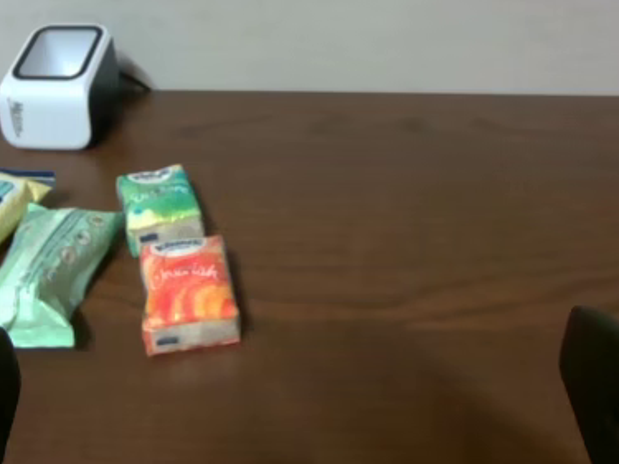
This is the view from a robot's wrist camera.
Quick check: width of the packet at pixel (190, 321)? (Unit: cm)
4.6 centimetres
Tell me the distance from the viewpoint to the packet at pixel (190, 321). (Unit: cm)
28.7 centimetres
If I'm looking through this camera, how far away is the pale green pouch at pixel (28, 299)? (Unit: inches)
11.5 inches
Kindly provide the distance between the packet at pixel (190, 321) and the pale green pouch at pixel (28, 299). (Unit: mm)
90 millimetres
